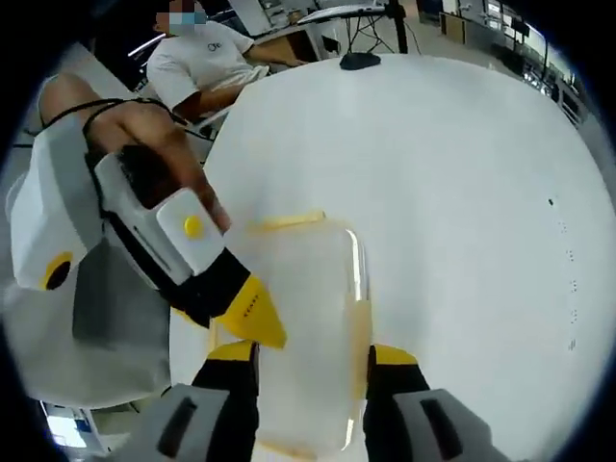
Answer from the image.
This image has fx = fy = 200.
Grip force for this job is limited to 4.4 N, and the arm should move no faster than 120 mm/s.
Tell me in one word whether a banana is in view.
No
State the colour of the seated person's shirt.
The seated person's shirt is white.
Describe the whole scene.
A clear plastic container with yellowish pieces along its edges sits on a white surface, with black, yellow-tipped gripper jaws around it. A hand holds a white and black device with a yellow tip at the left. In the background, someone is seated near the edge of the surface, with other office or lab furniture beyond.
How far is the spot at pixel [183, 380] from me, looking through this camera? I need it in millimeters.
207 millimeters
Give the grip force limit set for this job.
4.4 N
